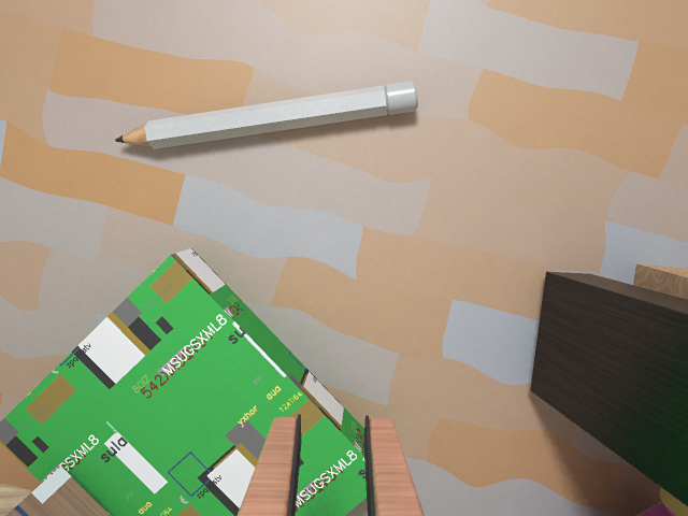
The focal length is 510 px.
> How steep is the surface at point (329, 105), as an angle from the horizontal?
0 degrees
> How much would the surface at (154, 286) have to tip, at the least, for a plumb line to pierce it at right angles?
0 degrees
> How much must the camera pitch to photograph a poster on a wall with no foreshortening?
82 degrees
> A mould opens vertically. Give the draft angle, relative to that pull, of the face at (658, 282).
0 degrees
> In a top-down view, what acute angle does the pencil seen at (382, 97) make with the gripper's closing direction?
9 degrees
